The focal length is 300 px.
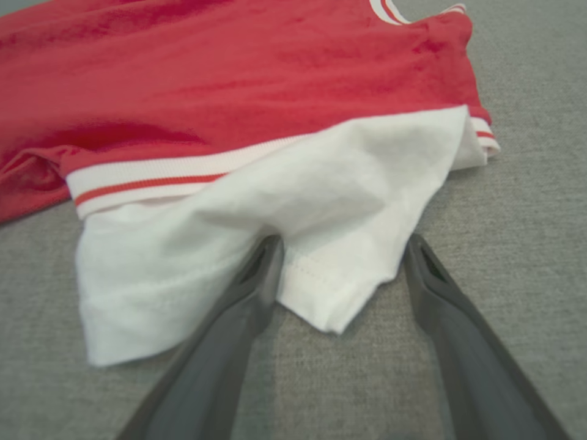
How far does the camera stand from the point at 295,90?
13.7cm

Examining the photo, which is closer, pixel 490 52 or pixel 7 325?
pixel 7 325

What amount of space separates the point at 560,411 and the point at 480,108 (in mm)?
108

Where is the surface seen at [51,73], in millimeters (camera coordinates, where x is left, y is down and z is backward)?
(143, -87, -190)

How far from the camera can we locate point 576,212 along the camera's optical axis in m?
0.093

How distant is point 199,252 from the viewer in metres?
0.090

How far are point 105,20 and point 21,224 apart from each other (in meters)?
0.158

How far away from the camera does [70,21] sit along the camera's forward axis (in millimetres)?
207

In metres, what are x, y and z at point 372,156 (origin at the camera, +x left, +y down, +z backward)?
(-0.025, -0.020, -0.094)

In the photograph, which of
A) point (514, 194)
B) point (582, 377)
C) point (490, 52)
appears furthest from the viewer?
point (490, 52)

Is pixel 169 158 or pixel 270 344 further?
pixel 169 158

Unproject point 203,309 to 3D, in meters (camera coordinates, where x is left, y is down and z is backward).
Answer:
(0.025, 0.026, -0.090)

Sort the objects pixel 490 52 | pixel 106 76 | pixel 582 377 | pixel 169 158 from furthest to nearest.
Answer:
pixel 106 76 > pixel 490 52 > pixel 169 158 > pixel 582 377

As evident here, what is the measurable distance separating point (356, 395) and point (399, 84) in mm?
126

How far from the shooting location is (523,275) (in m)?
0.086

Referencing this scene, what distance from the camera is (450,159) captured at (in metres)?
0.094

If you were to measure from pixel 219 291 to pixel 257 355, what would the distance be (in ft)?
0.071

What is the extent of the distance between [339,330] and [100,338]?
0.065 metres

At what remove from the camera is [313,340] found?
0.293ft

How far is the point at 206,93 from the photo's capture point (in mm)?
144

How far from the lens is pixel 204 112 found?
0.417 ft

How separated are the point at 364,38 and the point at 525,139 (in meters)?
0.089

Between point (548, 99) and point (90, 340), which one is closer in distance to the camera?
point (90, 340)
